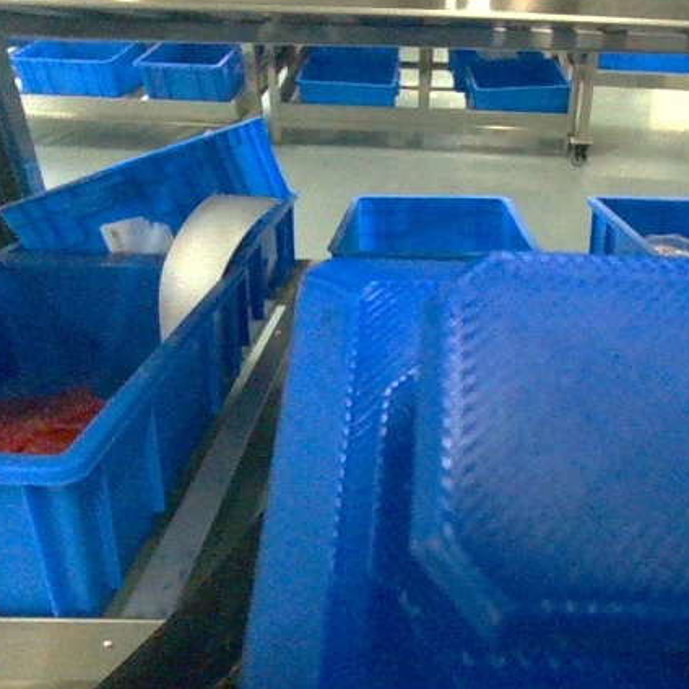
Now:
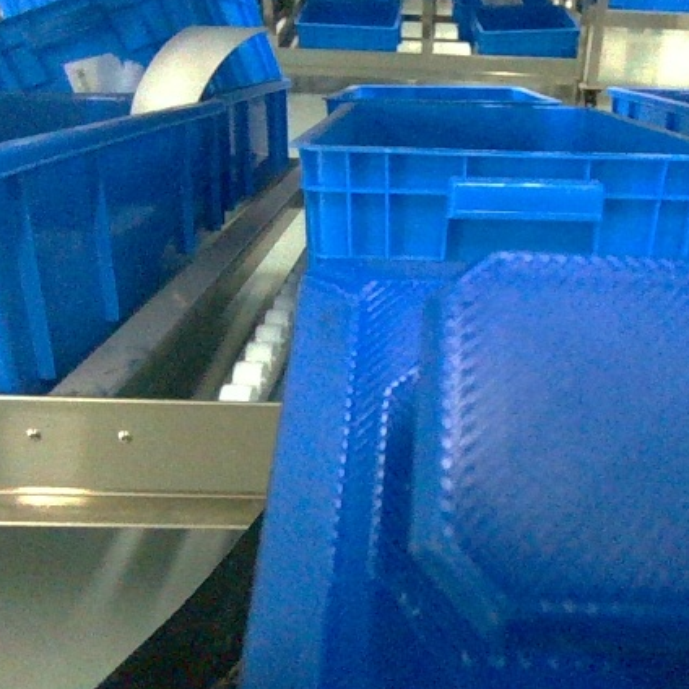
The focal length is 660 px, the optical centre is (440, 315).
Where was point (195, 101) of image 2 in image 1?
[218, 282]
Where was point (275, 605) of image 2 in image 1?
on the gripper
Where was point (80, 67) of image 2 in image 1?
[114, 228]
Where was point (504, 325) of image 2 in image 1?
moved
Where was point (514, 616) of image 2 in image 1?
on the gripper
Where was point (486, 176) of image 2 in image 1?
hidden
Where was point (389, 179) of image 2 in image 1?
hidden
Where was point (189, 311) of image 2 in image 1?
[221, 499]
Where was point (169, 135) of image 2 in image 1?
[200, 328]
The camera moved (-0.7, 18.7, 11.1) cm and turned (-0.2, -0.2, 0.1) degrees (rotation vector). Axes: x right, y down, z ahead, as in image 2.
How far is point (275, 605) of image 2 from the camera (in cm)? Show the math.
Match in image 1: it moves with the camera, so can't triangulate
Depth by eye ≈ 6.8 cm
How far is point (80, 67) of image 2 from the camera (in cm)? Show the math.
Match in image 1: (114, 228)
Lens distortion: small
With the camera's turn undone = (114, 228) rotated by (0.2, 0.2, -0.1) degrees = (117, 226)
Shift in y = 226 − 67 = 159 px
Pixels from centre = 226 − 315 = -89 px
Depth = (focal length × move down − pixels from centre × move ahead) / shift = (660 × 18.7 − (-89) × 11.1) / 159 = (12342 − (-987.9)) / 159 = 13329.9 / 159 = 83.8 cm
